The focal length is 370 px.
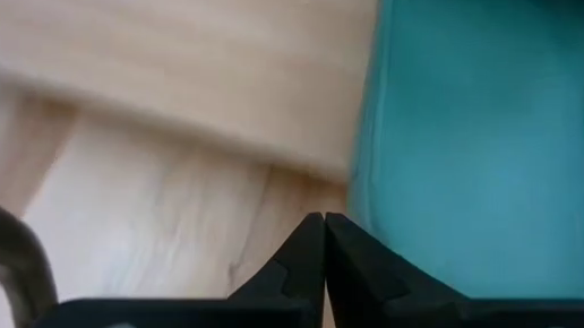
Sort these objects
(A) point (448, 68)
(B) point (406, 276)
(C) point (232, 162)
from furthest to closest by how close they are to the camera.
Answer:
(C) point (232, 162)
(A) point (448, 68)
(B) point (406, 276)

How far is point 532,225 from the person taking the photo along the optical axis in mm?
122

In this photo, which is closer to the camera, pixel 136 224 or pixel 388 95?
pixel 388 95

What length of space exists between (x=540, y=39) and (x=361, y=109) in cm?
7.8

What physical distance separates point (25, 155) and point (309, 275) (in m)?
0.171

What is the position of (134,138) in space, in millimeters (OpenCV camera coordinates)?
(-80, -13, 185)

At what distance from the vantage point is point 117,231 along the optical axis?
16.9cm

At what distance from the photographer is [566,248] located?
121mm

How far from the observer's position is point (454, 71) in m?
0.140

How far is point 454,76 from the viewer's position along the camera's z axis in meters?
0.139

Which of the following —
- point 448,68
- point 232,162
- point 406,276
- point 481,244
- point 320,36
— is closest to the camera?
point 406,276

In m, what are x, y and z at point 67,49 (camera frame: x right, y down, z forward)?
(-0.091, -0.047, 0.148)

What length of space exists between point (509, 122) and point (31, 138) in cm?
21.2

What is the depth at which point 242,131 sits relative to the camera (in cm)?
14.7

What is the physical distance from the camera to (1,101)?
0.181 meters

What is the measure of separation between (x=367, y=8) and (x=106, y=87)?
0.124m

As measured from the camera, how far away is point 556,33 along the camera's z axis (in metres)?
0.151

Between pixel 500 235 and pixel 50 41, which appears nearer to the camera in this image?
pixel 500 235

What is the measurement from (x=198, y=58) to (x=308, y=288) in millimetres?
122

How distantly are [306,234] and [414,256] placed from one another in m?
0.051

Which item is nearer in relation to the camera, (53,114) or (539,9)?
(539,9)

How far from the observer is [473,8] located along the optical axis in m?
0.151

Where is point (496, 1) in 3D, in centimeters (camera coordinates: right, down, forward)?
(8.6, -6.8, 15.3)
